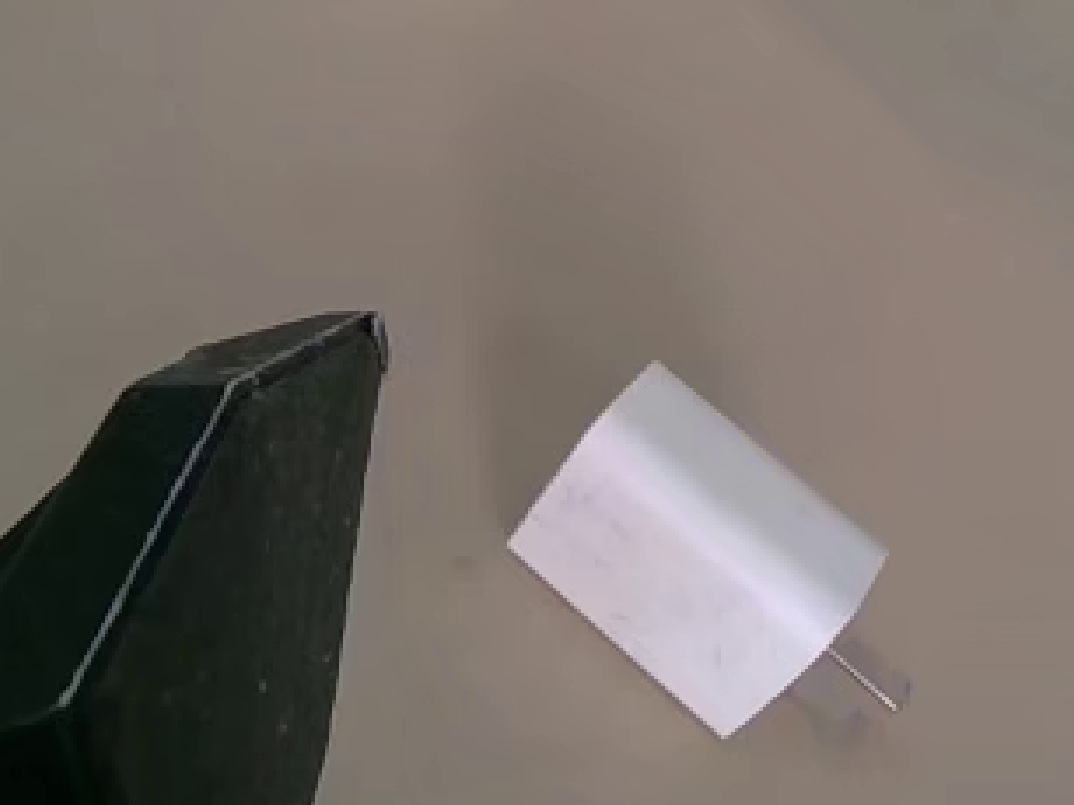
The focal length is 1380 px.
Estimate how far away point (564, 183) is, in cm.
30.4
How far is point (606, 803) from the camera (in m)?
0.22
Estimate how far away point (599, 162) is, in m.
0.31
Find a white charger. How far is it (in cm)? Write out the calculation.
Position in the image: (697, 551)
Endpoints: (652, 674), (811, 488)
Span in the image = sqrt((811 - 652)**2 + (674 - 488)**2) = 245 px
True span ~ 4.1 cm
Distance from the camera = focal length * true span / span in the image = 1380 * 4.1 / 245 = 23.1 cm
